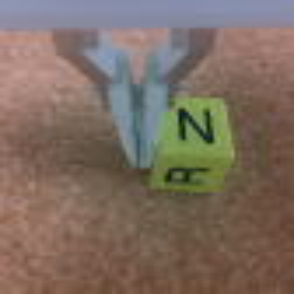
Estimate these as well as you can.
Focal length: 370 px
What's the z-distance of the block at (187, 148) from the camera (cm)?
That's 17.6 centimetres.

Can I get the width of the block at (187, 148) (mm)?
Around 36 millimetres across.

